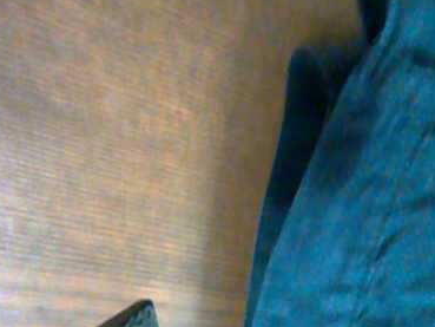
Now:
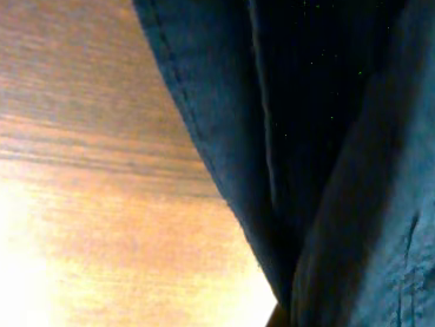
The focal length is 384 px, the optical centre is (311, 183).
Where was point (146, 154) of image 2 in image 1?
[67, 294]
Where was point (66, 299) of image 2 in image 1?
out of view
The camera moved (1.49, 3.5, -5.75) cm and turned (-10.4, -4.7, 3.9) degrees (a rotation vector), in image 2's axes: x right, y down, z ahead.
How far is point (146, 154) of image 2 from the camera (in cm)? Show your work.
In image 1: (67, 294)
Lens distortion: small
Without the rotation = (67, 294) rotated by (10.4, 4.7, -3.9) degrees = (122, 232)
Parallax in y = 232 − 154 = 78 px
Pixels from centre = 232 − 183 = 49 px
Depth = (focal length × move down − pixels from centre × move ahead) / parallax = (384 × 3.5 − 49 × (-5.75)) / 78 = (1344 − (-281.75)) / 78 = 1625.75 / 78 = 20.8 cm
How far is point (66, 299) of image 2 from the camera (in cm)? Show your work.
In image 1: out of view, so can't triangulate
Estimated depth ≈ 22.2 cm
